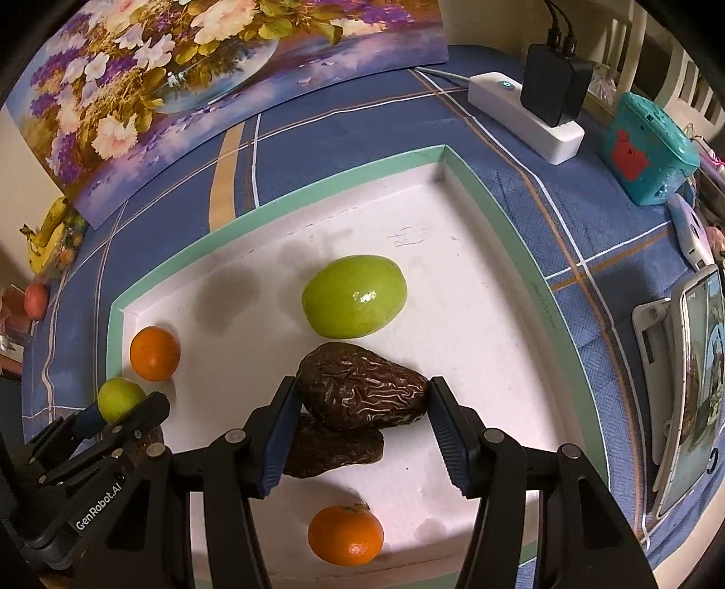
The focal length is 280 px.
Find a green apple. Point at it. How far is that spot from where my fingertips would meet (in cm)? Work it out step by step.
Where the fingertips would meet: pixel (363, 387), depth ≈ 12.9 cm
Green apple: pixel (356, 295), depth ≈ 12.1 cm
Forward = object depth − fingertip depth = 12.1 − 12.9 = -0.8 cm
Right of the fingertips ≈ -0.3 cm
Down from the fingertips ≈ -4.3 cm
Straight-line distance = √(forward² + right² + down²) = √((-0.8)² + (-0.3)² + (-4.3)²) = 4.4 cm
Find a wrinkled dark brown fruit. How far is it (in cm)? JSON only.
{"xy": [348, 385], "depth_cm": 10.4}
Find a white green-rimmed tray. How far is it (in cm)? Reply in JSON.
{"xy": [479, 321], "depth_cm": 13.9}
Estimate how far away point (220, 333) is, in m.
0.167
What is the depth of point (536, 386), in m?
0.121
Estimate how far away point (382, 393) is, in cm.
10.4
